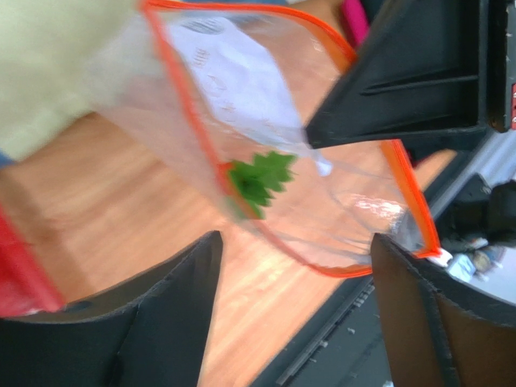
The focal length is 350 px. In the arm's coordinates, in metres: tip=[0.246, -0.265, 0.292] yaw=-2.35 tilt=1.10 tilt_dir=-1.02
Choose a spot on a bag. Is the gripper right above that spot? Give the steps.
Bag: pixel (272, 136)
Spot straight below the gripper: (191, 249)
Offset right in the image ~ -0.003 m
Offset up in the image ~ 0.054 m
Image right, in the arm's axes = (cos(yaw), sin(yaw)) = (cos(-2.35), sin(-2.35)) = (-0.703, -0.711)
Image up, in the arm's axes = (-sin(yaw), cos(yaw)) = (0.711, -0.703)
Move = offset right * image right + offset up * image up = -0.003 * (-0.703, -0.711) + 0.054 * (0.711, -0.703) = (0.041, -0.036) m
Target = tip + move = (0.246, -0.265) + (0.041, -0.036) = (0.287, -0.301) m
Distance to move = sqrt(0.041**2 + (-0.036)**2) = 0.055 m
Lined up (within 0.02 m)? 0.055 >= 0.02, so no
